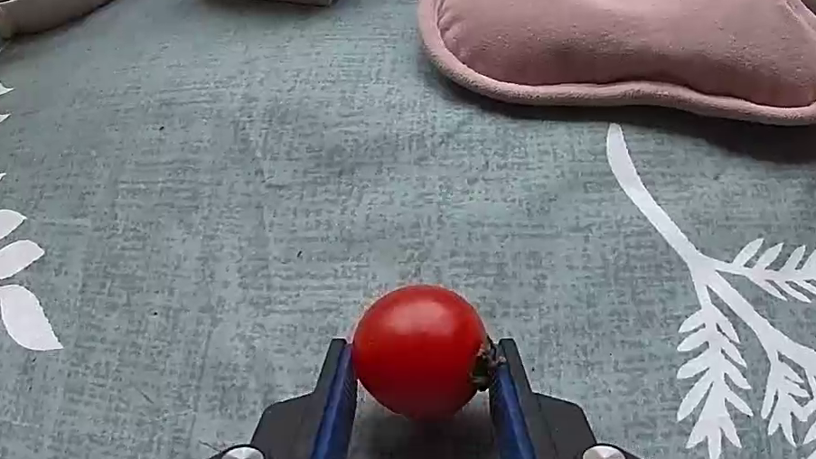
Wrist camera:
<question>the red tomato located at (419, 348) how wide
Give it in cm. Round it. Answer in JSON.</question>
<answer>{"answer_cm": 3}</answer>
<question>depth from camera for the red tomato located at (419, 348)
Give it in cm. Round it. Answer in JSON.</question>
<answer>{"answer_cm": 11}</answer>
